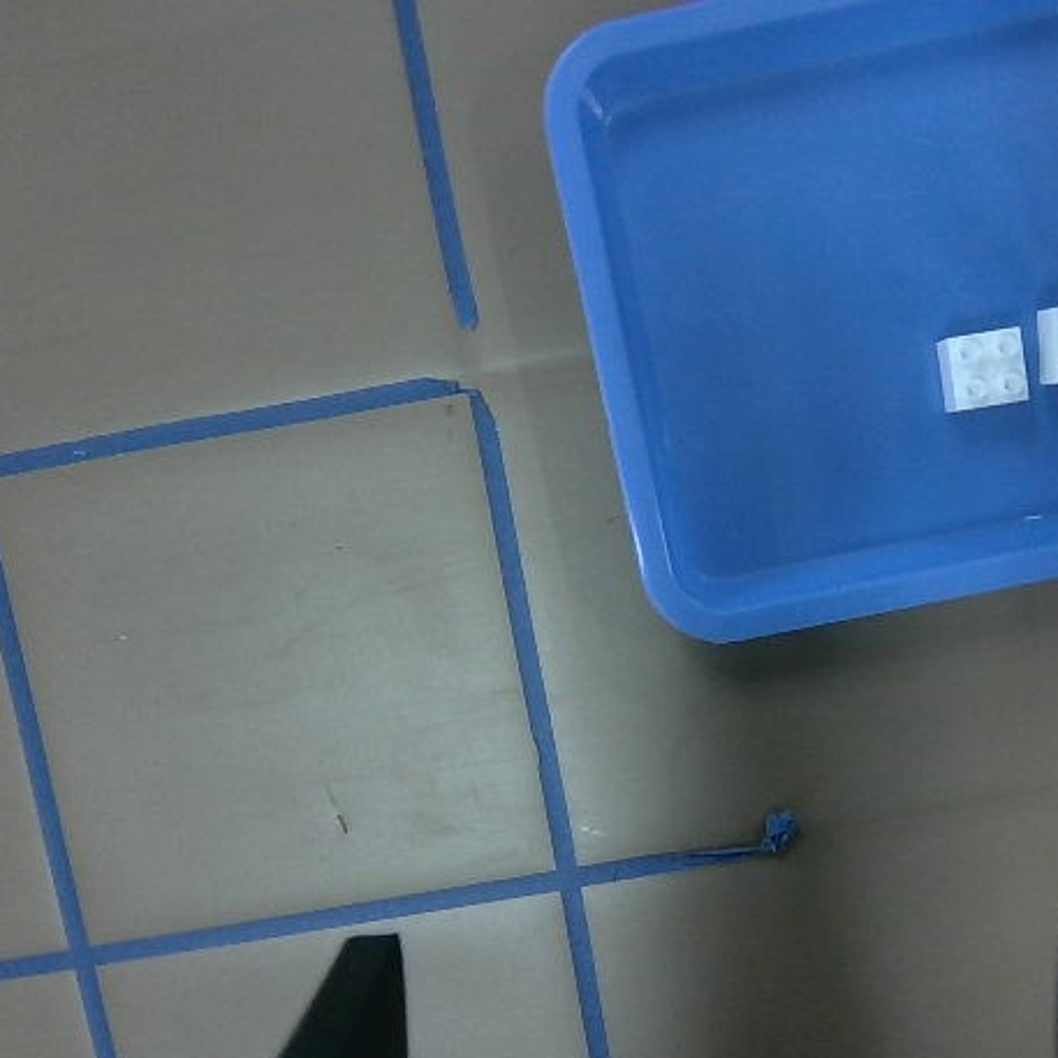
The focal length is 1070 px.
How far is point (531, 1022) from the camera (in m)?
0.522
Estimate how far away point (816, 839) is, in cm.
51.1
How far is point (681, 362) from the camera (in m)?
0.490
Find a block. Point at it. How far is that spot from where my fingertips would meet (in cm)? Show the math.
Where the fingertips would meet: pixel (737, 944), depth ≈ 16.0 cm
Block: pixel (980, 364), depth ≈ 46.8 cm
Ahead = object depth − fingertip depth = 46.8 − 16.0 = 30.8 cm
Right of the fingertips ≈ 12.9 cm
Down from the fingertips ≈ -14.1 cm
Total distance = √(ahead² + right² + down²) = √(30.8² + 12.9² + (-14.1)²) = 36.2 cm
